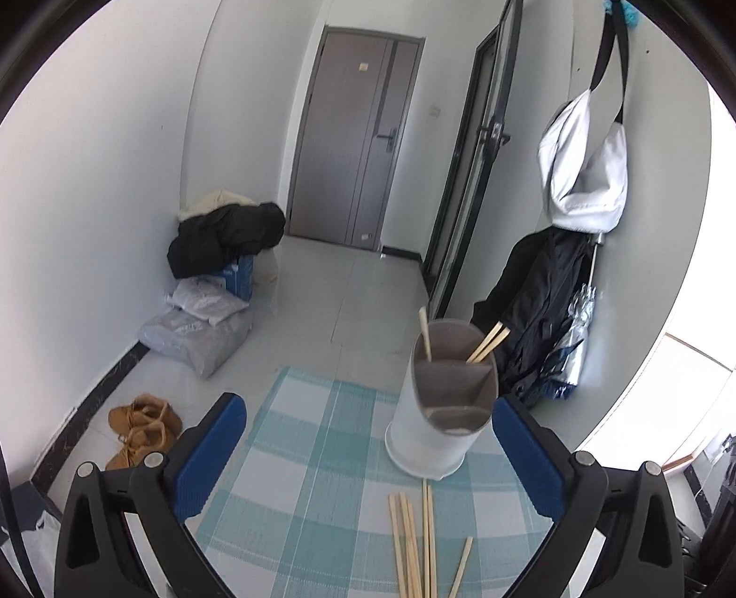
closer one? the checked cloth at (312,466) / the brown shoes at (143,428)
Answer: The checked cloth
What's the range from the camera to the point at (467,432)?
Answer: 0.285 m
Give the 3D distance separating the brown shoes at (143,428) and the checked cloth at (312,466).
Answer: 0.599 m
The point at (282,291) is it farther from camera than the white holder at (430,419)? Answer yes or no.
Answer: Yes
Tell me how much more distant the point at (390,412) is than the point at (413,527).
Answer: 0.173 m
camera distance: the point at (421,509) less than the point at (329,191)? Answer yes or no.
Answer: Yes
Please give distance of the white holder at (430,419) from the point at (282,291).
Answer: 1.428 m
